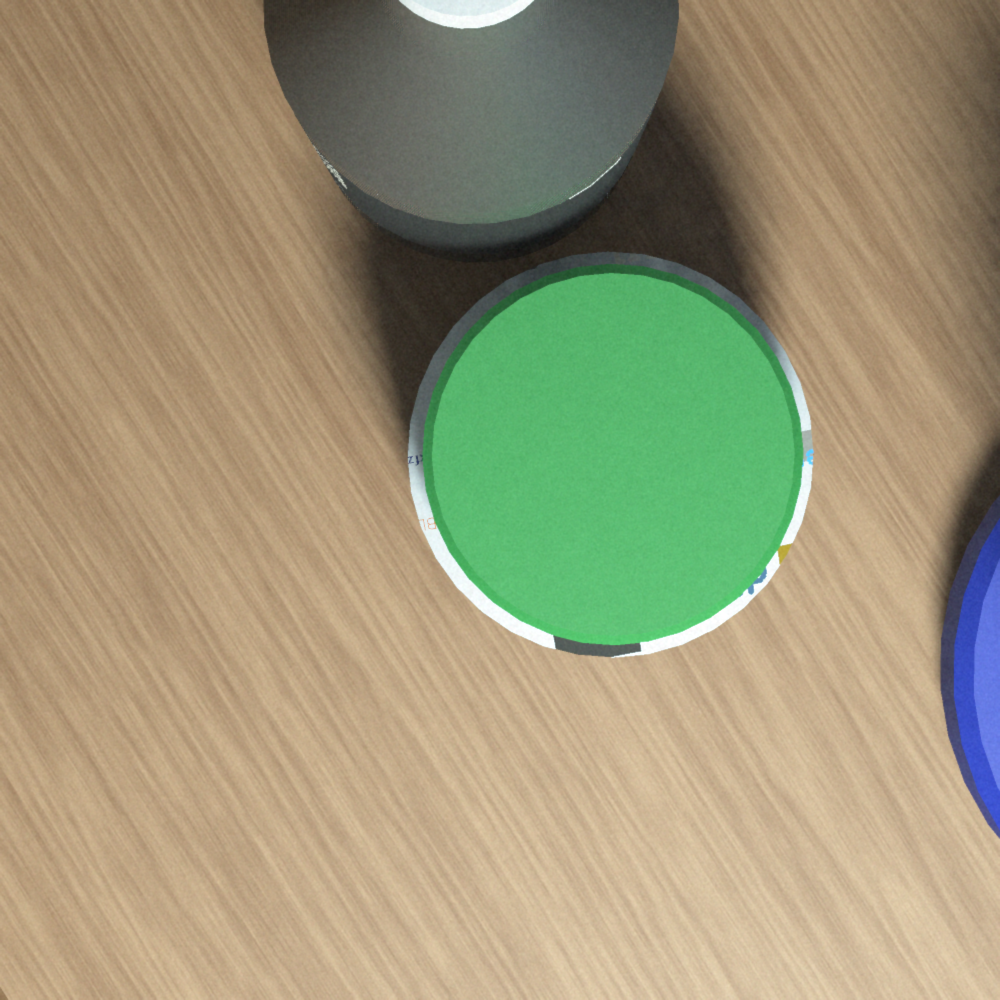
<question>Pixel (614, 168) — depth (inches)?</question>
<answer>30.5</answer>
<question>Is distance camera to the jar at pixel (610, 454) smaller than 20 in?</question>
<answer>no</answer>
<question>how about pixel (781, 598), is it farther than 28 in from the camera</question>
<answer>yes</answer>
<question>what is distance of pixel (954, 284) to the camera
In inches, please.</question>
<answer>35.8</answer>
<question>distance from pixel (994, 810) to the jar at pixel (610, 454) (inches)?</question>
<answer>5.3</answer>
<question>Say the depth of pixel (499, 546). In inches, please.</question>
<answer>32.1</answer>
